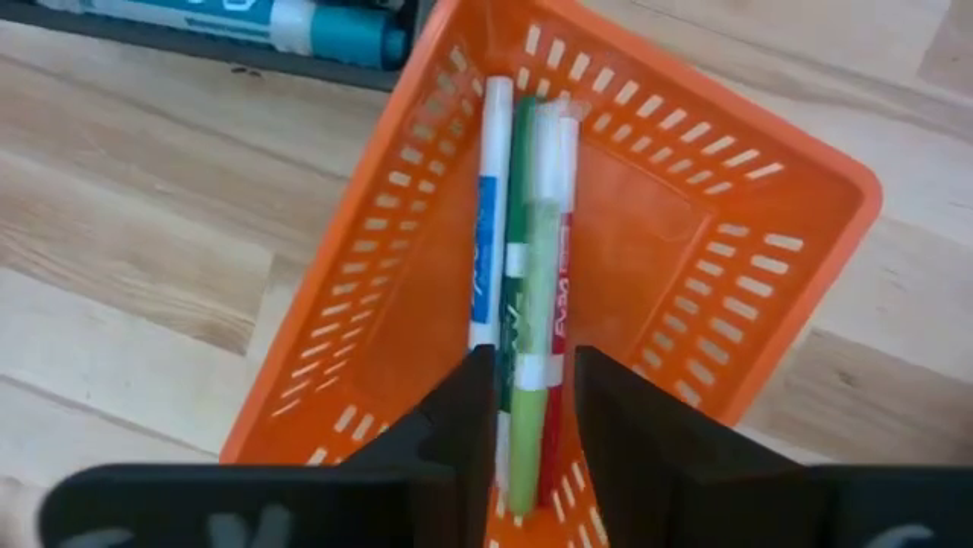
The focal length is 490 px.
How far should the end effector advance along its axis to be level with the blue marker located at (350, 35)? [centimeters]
7.1 centimeters

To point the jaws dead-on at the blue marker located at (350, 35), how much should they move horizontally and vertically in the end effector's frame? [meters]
Left: 0.053 meters; up: 0.072 meters

